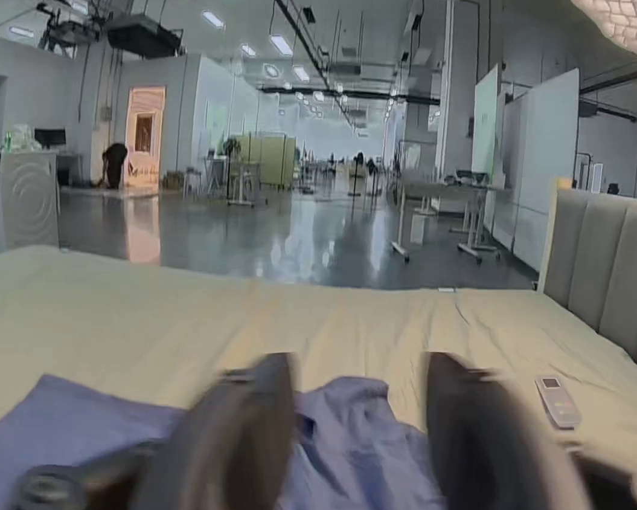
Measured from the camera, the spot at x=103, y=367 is 54 cm away.
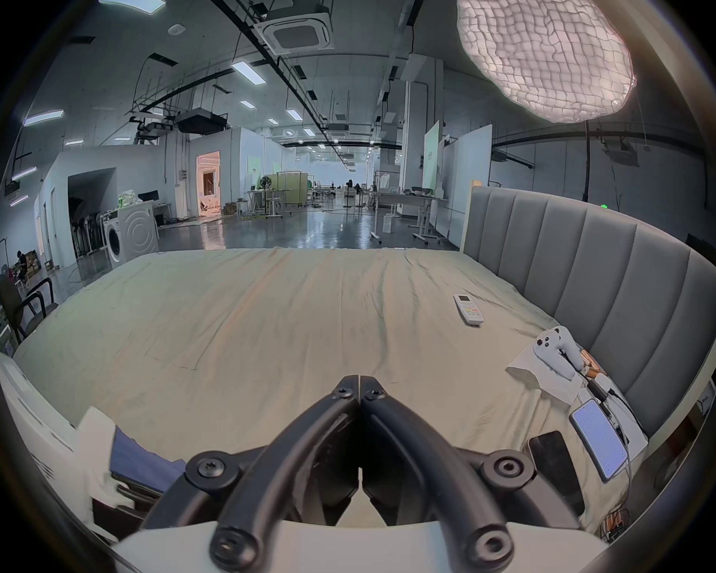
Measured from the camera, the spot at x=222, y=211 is 590 cm away.
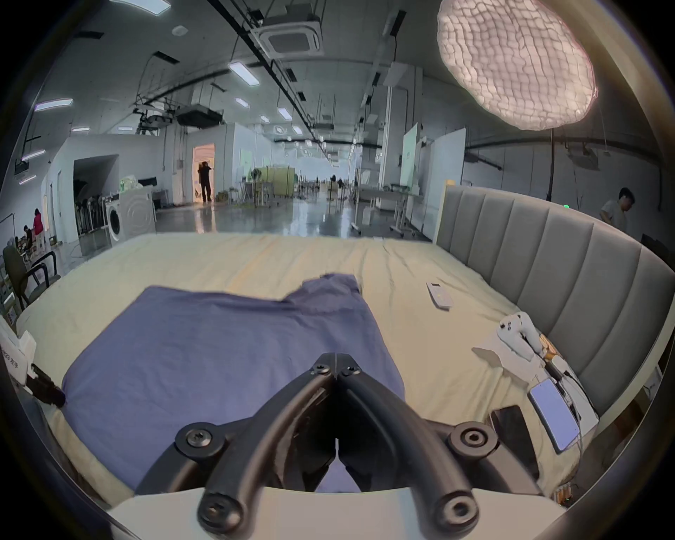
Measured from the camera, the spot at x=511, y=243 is 50 cm away.
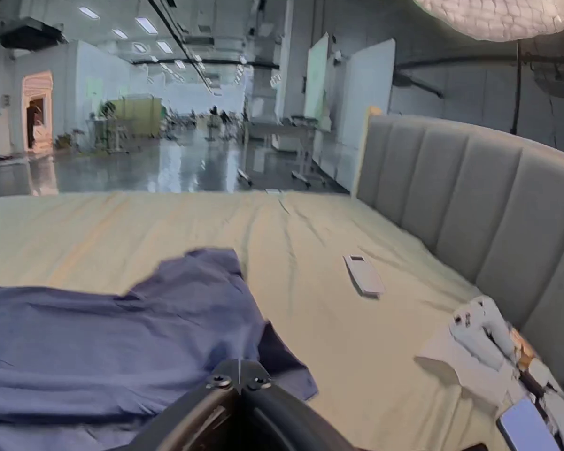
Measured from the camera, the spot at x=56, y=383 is 19 cm away.
